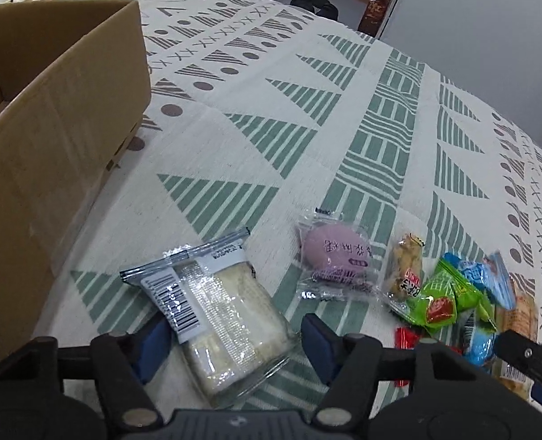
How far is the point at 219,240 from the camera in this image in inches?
6.20

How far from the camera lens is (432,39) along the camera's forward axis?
113.0 centimetres

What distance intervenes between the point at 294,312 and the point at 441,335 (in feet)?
0.323

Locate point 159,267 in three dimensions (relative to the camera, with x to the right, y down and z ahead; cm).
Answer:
(-5.0, 2.1, 14.1)

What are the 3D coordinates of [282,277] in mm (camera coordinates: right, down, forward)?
(6, 32, 185)

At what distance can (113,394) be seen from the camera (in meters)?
0.060

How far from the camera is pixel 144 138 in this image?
0.727 ft

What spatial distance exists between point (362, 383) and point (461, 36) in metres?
1.479

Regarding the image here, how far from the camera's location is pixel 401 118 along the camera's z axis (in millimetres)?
323

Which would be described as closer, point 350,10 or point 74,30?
point 74,30

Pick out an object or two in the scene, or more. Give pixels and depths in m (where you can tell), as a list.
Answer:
- purple mochi pack (335, 262): 0.179 m
- open cardboard box (18, 158): 0.093 m
- peanut pack (406, 271): 0.186 m
- clear-wrapped white bread pack (228, 322)

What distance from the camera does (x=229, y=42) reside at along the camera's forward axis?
345mm

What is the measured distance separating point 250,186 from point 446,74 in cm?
140.7

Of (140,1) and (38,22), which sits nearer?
(38,22)

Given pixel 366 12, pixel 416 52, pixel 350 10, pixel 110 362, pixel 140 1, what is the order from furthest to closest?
pixel 350 10 → pixel 366 12 → pixel 416 52 → pixel 140 1 → pixel 110 362

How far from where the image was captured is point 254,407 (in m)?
0.137

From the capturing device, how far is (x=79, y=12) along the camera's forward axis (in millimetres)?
147

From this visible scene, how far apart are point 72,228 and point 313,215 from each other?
0.147 metres
